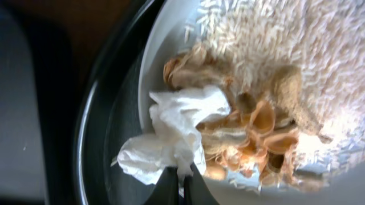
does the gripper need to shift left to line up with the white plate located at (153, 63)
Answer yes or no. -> Yes
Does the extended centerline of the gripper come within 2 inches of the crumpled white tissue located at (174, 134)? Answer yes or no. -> Yes
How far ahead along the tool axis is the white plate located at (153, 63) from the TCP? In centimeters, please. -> 4 centimeters
